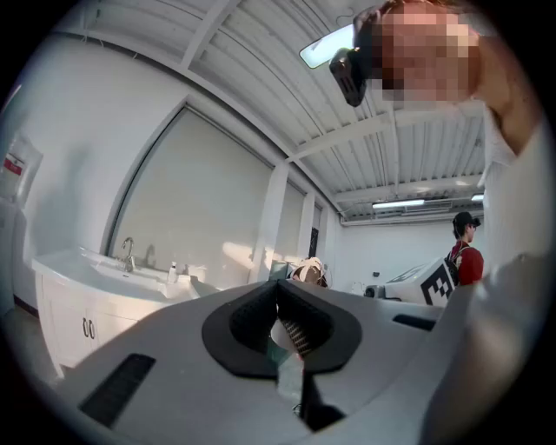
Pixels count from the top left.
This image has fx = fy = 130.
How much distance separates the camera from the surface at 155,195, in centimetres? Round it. 90 centimetres
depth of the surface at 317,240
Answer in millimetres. 3050 millimetres
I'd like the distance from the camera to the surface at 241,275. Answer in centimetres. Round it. 151 centimetres
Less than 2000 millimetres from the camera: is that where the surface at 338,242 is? No
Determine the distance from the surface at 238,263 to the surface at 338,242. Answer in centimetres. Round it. 318 centimetres
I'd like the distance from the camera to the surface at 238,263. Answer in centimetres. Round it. 149 centimetres
